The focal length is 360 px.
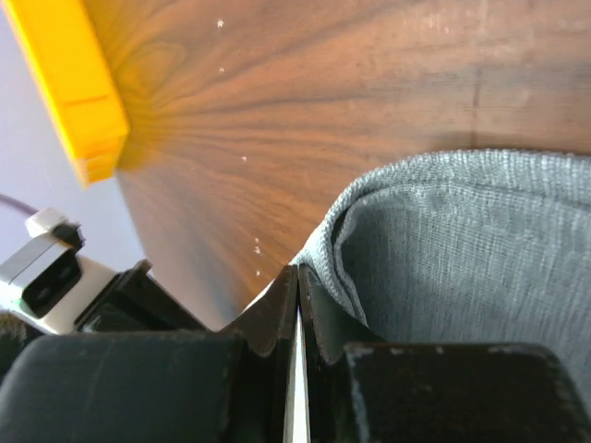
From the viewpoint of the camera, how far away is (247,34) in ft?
0.409

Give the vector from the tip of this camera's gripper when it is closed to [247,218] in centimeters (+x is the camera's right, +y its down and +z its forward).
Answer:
(-2.7, -2.3, 4.0)

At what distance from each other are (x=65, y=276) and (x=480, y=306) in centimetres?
25.2

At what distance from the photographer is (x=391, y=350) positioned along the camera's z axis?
3.3cm

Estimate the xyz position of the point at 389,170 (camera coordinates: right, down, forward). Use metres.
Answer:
(0.020, -0.013, 0.086)

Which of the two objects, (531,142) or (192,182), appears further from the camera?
(192,182)

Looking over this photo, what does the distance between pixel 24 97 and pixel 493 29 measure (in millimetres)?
813

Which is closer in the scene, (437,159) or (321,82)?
(437,159)

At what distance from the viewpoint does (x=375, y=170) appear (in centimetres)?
9.0

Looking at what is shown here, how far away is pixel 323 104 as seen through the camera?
0.105m

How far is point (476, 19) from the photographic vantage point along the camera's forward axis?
0.062 meters

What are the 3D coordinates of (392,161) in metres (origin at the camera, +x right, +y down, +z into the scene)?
(0.022, -0.016, 0.090)

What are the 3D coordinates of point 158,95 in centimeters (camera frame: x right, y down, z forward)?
(-9.9, -9.0, 24.7)

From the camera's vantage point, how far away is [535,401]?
3.0cm

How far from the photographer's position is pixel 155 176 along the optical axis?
0.364 meters

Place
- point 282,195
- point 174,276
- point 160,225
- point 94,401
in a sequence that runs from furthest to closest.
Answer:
1. point 174,276
2. point 160,225
3. point 282,195
4. point 94,401

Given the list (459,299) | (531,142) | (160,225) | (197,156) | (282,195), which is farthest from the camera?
(160,225)

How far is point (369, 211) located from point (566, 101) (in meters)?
0.051

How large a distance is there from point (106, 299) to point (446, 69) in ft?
0.867

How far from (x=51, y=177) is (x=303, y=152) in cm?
75.7

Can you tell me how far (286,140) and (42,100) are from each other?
738 millimetres

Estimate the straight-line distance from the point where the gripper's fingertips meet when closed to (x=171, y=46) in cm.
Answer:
13.9

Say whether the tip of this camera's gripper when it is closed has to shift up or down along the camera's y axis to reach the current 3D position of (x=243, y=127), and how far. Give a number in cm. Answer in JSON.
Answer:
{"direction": "up", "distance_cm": 6.0}

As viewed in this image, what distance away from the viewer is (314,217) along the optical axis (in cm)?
13.2

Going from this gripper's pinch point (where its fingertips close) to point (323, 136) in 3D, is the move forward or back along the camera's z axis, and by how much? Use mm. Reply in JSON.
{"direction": "back", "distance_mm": 39}

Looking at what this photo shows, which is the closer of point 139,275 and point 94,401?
point 94,401

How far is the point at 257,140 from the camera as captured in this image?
0.148 metres
